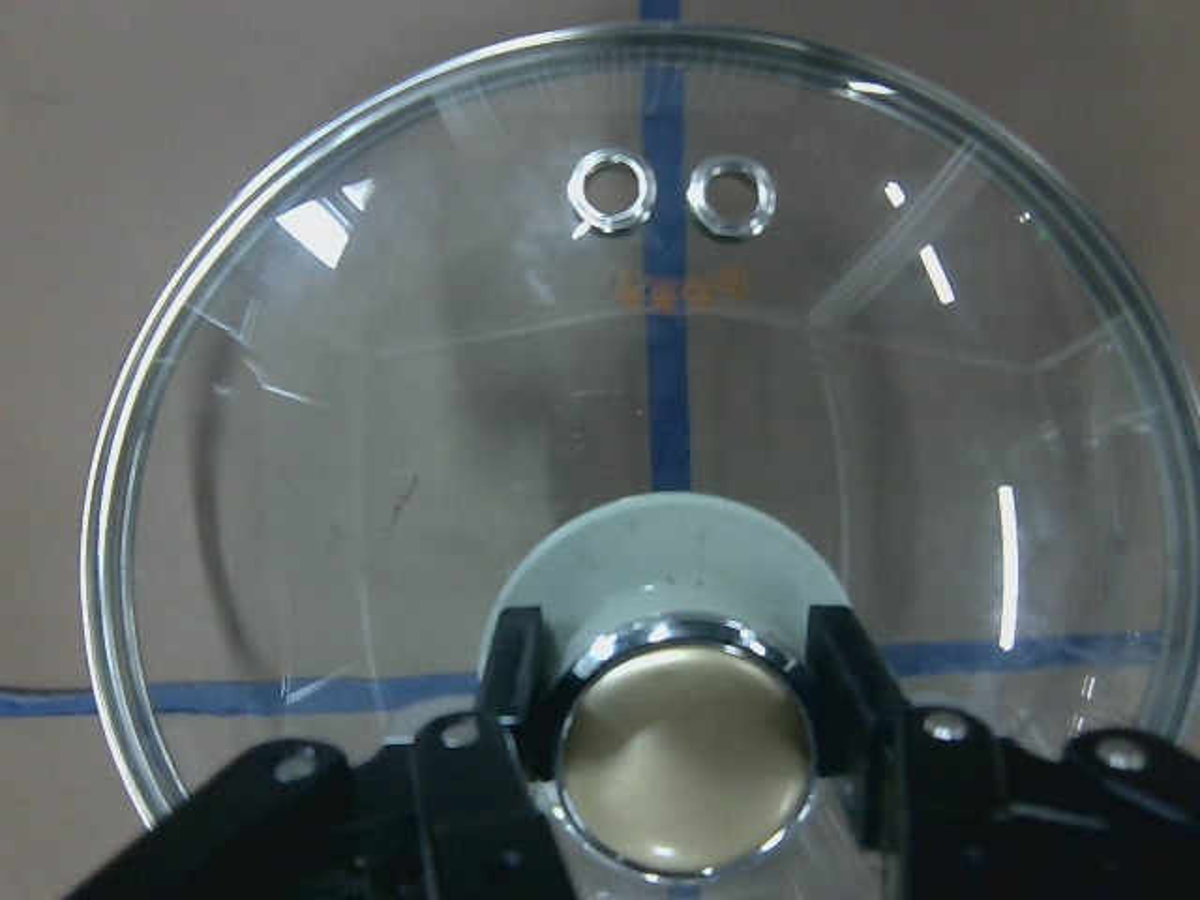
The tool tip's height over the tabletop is 0.103m.
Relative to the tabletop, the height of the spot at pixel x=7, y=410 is 0.000m.
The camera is 0.254m above the tabletop.
